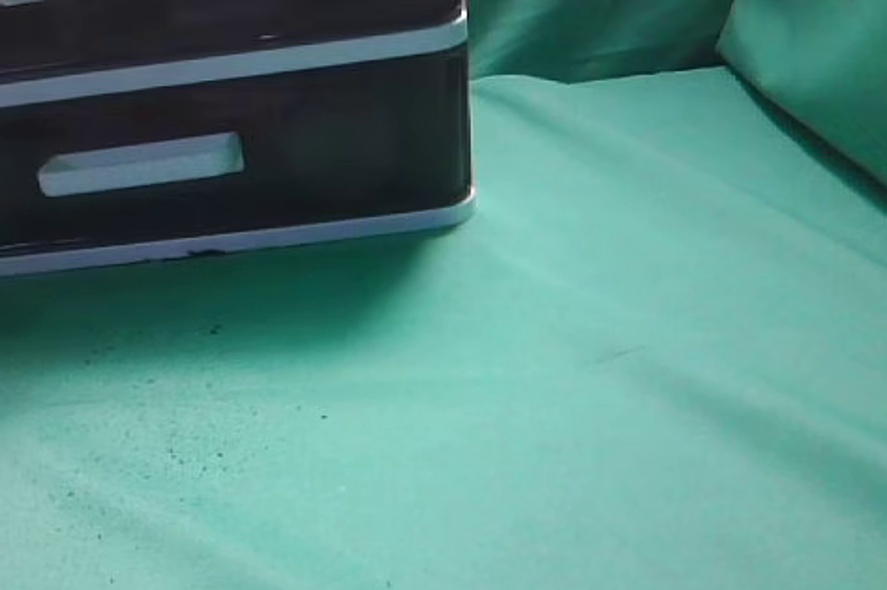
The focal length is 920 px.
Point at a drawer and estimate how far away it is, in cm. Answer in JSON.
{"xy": [351, 141], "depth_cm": 46.6}
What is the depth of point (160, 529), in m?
0.331
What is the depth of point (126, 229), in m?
0.503
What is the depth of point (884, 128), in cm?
44.5
